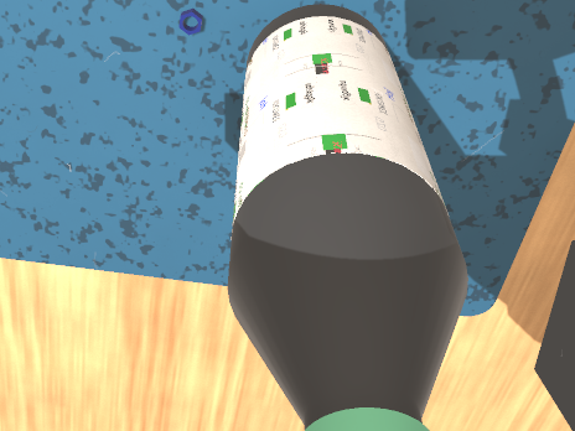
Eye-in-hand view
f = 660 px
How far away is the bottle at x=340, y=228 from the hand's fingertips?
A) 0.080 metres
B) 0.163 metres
A
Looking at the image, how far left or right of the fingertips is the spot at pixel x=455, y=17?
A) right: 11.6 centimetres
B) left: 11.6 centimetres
A
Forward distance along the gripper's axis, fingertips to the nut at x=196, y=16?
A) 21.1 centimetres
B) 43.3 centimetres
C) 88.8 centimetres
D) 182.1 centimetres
A
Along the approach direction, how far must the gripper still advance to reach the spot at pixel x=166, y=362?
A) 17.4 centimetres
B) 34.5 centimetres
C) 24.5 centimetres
C
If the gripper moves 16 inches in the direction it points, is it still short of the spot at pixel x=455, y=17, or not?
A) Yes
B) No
B
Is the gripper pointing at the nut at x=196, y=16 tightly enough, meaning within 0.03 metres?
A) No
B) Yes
B
